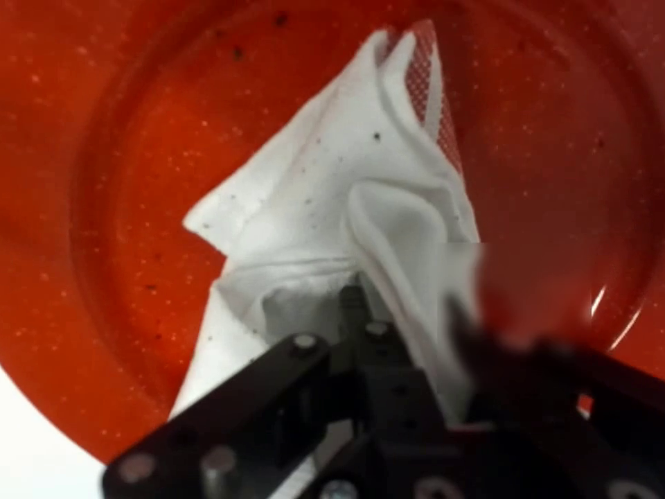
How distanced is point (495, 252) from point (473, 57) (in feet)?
0.22

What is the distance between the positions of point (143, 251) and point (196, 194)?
0.03m

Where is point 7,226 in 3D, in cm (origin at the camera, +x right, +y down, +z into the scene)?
(-10.5, -0.7, 15.8)

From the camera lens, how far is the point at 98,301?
182mm

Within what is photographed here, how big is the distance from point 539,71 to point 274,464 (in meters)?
0.14

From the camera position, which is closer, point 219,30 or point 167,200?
point 219,30

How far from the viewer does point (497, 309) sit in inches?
7.71

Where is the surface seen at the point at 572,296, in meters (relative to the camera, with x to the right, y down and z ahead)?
(0.090, 0.018, 0.198)

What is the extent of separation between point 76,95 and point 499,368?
136 mm

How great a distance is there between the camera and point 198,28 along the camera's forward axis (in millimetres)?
146

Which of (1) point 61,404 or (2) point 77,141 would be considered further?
(1) point 61,404

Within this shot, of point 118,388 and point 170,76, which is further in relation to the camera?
point 118,388

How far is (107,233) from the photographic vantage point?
17.3 centimetres

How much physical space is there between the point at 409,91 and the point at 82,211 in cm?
11.2

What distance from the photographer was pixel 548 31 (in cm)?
15.5

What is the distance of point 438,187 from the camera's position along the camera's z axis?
0.15 meters

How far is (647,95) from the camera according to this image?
0.16m

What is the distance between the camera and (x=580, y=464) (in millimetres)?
81

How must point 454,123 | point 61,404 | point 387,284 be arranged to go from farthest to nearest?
point 61,404 → point 454,123 → point 387,284

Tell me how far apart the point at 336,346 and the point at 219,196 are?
62 millimetres

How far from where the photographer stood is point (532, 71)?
0.16 metres

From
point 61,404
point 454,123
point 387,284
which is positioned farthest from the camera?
point 61,404

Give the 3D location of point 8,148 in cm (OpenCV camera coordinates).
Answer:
(-9.8, -3.0, 14.7)
